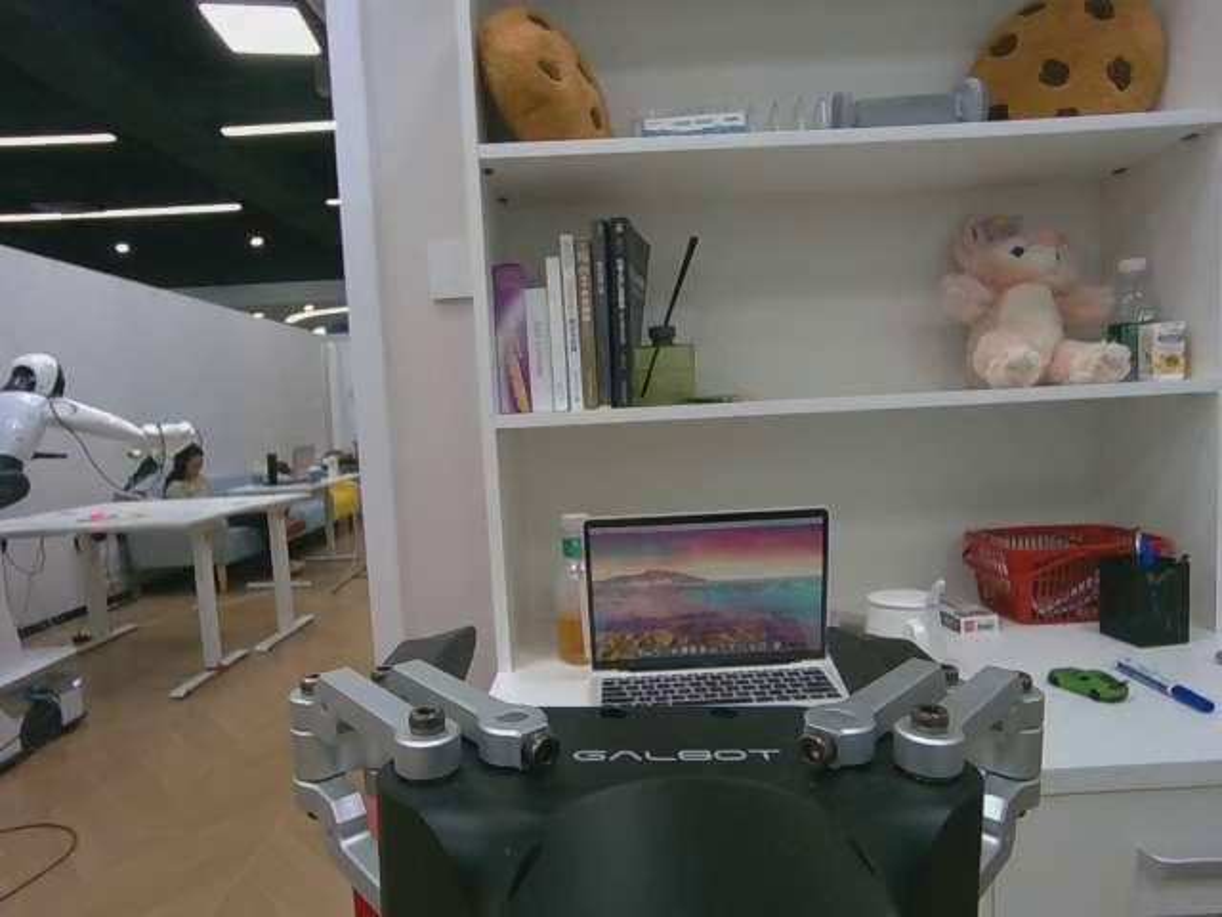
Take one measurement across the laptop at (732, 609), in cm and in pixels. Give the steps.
True span ≈ 29.9 cm
Edges: (586, 616), (825, 605)
Span in pixels = sqrt((825 - 586)^2 + (616 - 605)^2) = 239 px
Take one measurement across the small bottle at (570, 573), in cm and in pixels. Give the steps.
True span ≈ 20.5 cm
Edges: (570, 514), (572, 663)
Span in pixels = sqrt((572 - 570)^2 + (663 - 514)^2) = 149 px
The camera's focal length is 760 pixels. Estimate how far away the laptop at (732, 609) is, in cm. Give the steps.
Depth = focal length * true span / span in pixels = 760 * 29.9 / 239 = 95.1 cm
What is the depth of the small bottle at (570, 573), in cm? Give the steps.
Depth = focal length * true span / span in pixels = 760 * 20.5 / 149 = 104.6 cm
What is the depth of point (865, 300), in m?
1.215
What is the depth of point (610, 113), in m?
1.186
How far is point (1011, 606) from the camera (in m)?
1.114
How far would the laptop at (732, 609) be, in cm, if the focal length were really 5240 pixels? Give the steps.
Depth = focal length * true span / span in pixels = 5240 * 29.9 / 239 = 655.5 cm
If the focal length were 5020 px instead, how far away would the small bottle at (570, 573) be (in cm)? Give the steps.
Depth = focal length * true span / span in pixels = 5020 * 20.5 / 149 = 690.7 cm
